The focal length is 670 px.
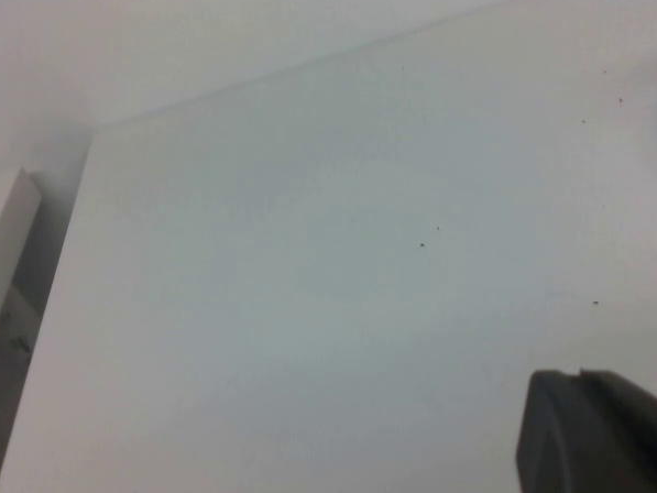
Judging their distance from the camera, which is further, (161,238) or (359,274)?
(161,238)

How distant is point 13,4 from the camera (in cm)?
56.6

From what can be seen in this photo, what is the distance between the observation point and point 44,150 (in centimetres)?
65.5

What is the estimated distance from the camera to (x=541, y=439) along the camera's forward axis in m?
0.106

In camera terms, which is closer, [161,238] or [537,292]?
[537,292]

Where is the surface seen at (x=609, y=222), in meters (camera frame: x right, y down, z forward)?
(0.149, -0.013, 0.359)

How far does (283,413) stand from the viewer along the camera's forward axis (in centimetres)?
33.2

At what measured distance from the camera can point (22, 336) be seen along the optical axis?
2.084 ft

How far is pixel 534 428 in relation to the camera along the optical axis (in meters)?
0.111

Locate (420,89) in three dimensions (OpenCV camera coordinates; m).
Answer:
(0.072, -0.123, 0.526)

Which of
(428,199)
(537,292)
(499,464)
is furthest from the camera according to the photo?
(428,199)

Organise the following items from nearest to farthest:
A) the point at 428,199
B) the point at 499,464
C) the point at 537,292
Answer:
the point at 499,464
the point at 537,292
the point at 428,199

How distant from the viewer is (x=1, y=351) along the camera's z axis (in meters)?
0.600

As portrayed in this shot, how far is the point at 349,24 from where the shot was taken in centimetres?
59.9

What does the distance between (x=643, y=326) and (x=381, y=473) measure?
135 millimetres

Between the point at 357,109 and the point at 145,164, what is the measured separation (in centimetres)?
19.0

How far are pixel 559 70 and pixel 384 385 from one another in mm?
286

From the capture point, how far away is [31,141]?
0.648m

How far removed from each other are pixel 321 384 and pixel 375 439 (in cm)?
4.6

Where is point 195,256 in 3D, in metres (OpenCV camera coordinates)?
(-0.091, 0.007, 0.455)

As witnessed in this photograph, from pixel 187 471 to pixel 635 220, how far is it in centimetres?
26.2

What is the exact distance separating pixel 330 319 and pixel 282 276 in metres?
0.055
